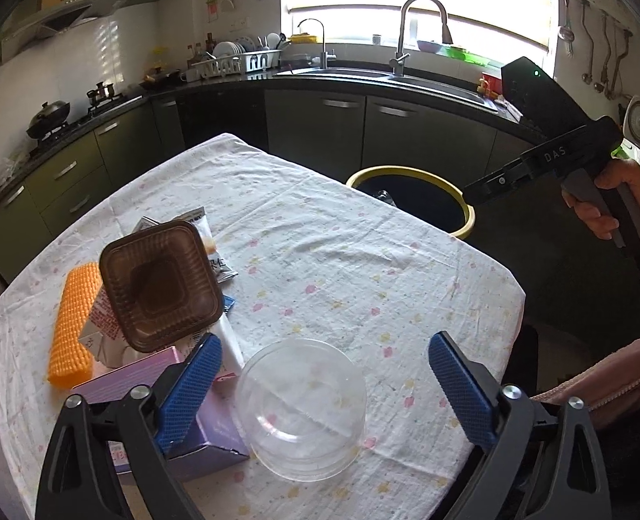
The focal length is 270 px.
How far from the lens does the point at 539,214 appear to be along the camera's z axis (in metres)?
0.628

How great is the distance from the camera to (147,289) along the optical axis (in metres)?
0.141

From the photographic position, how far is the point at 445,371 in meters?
0.089

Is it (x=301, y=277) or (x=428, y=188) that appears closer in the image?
(x=301, y=277)

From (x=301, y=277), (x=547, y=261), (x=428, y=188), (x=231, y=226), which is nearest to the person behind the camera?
(x=301, y=277)

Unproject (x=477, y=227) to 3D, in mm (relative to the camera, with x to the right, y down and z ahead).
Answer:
(535, -112, 794)

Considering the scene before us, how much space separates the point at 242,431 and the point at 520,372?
1123 mm

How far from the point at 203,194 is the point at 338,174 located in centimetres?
67.7

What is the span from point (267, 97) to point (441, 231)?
0.864m

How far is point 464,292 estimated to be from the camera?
0.230 meters

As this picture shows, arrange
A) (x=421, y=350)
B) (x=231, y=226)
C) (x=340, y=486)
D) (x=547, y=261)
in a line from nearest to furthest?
(x=340, y=486), (x=421, y=350), (x=231, y=226), (x=547, y=261)

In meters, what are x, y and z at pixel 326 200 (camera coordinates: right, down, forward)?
(0.008, -0.075, 0.333)

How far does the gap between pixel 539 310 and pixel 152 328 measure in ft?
4.128

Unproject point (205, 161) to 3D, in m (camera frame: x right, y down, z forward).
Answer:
(-0.204, -0.175, 0.422)

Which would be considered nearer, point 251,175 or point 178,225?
point 178,225

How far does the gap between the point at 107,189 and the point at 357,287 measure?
155.4 cm

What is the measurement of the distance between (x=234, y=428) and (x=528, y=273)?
1052mm

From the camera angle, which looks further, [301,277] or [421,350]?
[301,277]

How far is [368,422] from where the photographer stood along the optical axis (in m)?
0.153

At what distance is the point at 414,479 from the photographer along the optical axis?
12.1 cm

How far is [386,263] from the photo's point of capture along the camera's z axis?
0.255 meters

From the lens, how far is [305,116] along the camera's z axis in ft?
2.747

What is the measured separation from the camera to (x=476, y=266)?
0.254 metres
